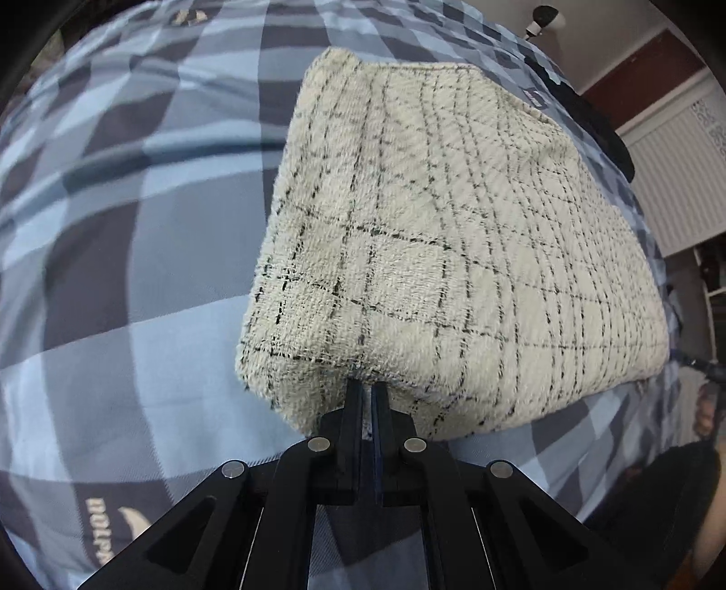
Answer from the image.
| point (602, 381) depth (from camera) | 160 millimetres |
| range to point (338, 265) | 112 millimetres |
| point (333, 429) range from camera | 84 millimetres |
| estimated 3D distance, point (585, 289) to point (602, 381) | 76 millimetres |
| depth of point (216, 284) | 119 millimetres |
| point-to-point distance point (216, 284)–point (311, 302) | 53 millimetres |
